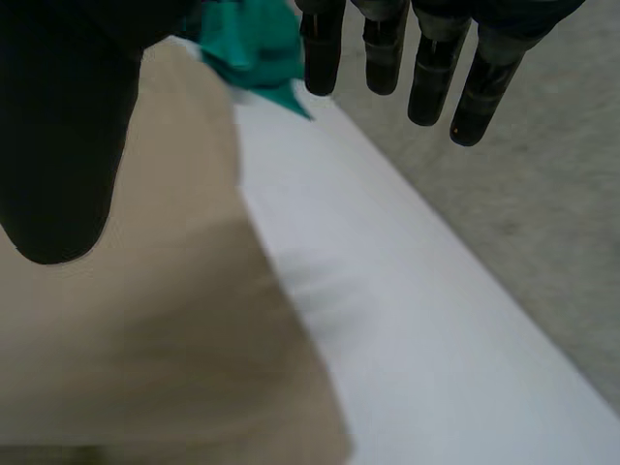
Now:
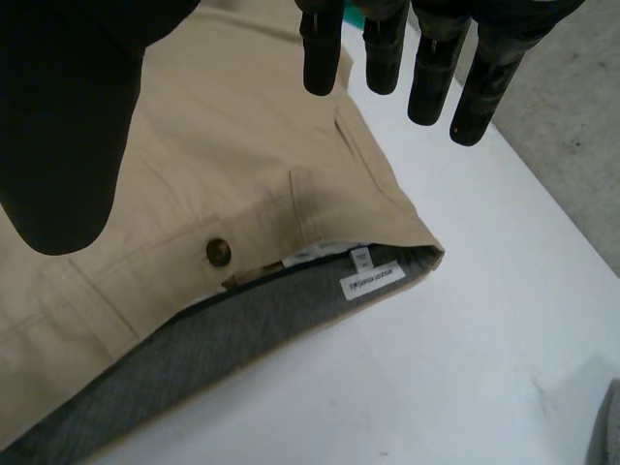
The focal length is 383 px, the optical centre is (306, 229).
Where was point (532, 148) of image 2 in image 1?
[451, 230]
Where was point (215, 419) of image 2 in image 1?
out of view
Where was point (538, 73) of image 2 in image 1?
[448, 157]
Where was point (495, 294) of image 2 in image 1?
[433, 414]
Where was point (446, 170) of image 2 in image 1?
[366, 260]
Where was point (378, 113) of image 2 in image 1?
[287, 198]
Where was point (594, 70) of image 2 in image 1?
[498, 156]
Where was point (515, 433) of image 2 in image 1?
out of view
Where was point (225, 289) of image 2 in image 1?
out of view
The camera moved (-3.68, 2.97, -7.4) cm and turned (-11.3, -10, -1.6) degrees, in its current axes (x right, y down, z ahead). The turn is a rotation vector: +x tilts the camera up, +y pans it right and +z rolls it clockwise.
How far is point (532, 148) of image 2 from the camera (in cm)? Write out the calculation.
Same point in image 1: (451, 230)
Lens distortion: small
Corrected for the turn = (451, 230) rotated by (11.3, 10, 1.6) degrees = (539, 156)
Disparity in y = 156 − 148 = 8 px, too small to triangulate
Depth by eye ≈ 65.8 cm
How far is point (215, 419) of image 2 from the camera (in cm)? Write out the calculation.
Same point in image 1: out of view, so can't triangulate
Depth by eye ≈ 20.1 cm
